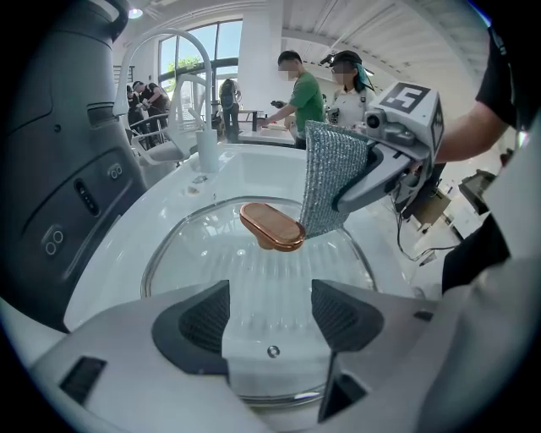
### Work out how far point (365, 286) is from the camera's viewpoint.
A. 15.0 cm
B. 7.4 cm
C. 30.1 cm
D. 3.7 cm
A

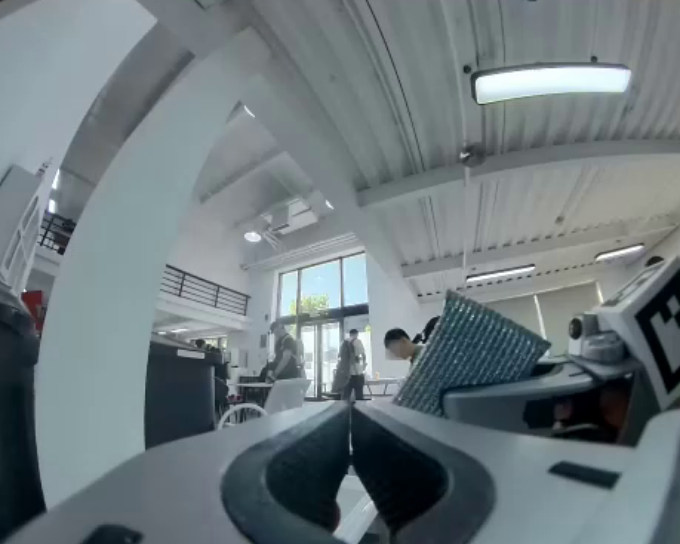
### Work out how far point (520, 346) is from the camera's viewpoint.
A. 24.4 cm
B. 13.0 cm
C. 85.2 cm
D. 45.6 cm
B

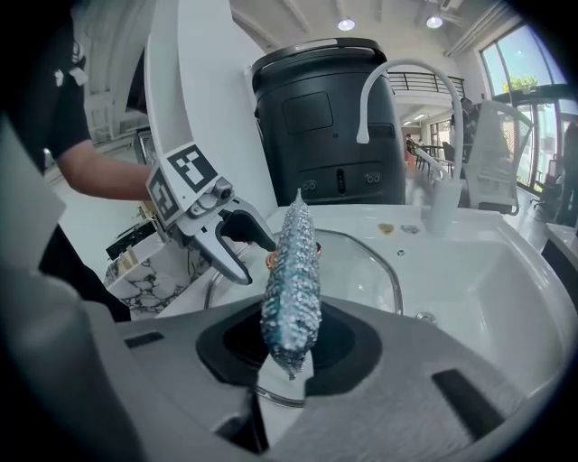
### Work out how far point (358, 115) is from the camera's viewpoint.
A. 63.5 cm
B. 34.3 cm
B

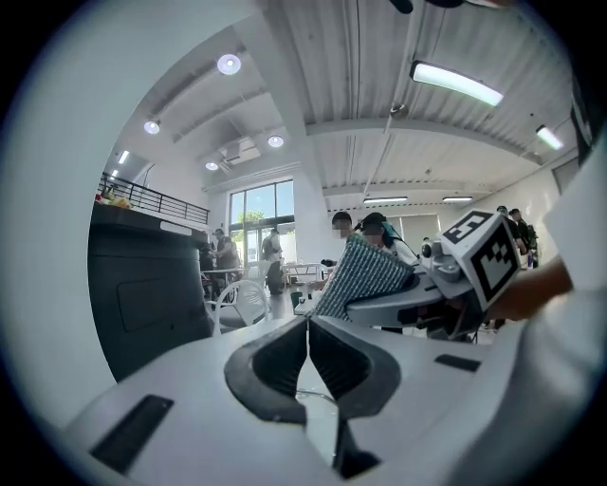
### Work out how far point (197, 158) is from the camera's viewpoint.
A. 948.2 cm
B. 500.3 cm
B

